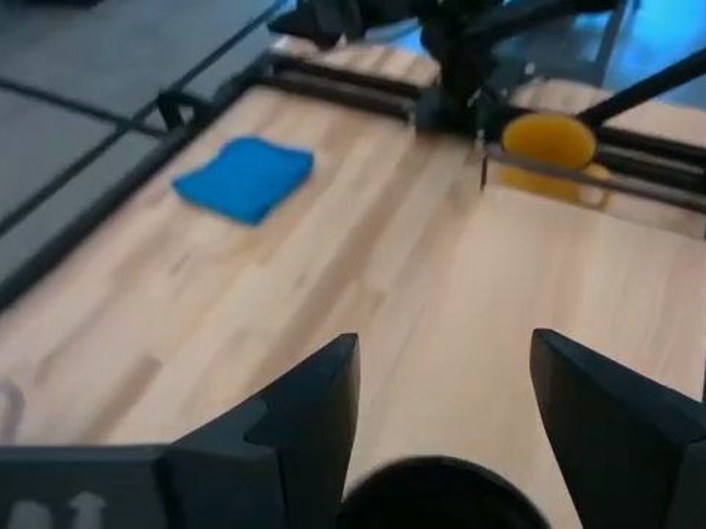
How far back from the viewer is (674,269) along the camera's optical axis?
0.520 meters

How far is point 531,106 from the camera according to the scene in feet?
2.324

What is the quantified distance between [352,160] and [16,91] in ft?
8.265

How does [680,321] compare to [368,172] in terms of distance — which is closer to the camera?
[680,321]

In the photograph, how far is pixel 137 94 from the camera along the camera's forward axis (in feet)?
7.954

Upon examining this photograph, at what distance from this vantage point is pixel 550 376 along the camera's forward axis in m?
0.091

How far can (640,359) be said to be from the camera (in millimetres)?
462

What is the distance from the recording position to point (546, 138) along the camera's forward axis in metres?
0.544

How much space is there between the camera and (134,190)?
70.7cm

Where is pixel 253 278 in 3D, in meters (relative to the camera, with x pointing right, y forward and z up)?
(-0.117, 0.586, -0.017)

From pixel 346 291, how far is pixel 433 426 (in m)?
0.185

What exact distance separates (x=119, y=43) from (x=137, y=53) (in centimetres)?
17.6

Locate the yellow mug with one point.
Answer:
[547, 144]

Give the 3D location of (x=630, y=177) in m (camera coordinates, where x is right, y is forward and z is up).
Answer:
(0.372, 0.606, 0.118)

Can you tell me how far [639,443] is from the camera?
0.202 feet

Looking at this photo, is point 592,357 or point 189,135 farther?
point 189,135

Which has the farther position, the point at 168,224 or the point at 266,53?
the point at 266,53

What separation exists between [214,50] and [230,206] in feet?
7.421
